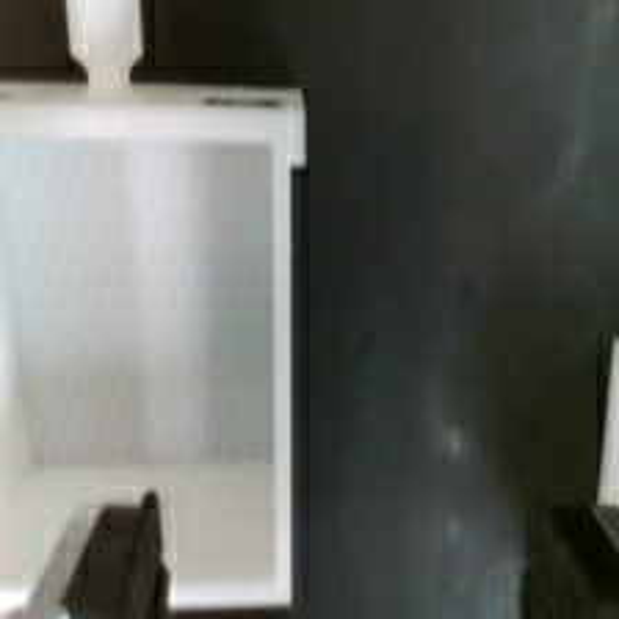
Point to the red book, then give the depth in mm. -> I can't find the red book in this picture.
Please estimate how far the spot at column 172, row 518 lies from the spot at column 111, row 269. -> My estimate is 55 millimetres.
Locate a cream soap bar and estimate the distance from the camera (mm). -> I can't answer that: there isn't a cream soap bar in the photo.
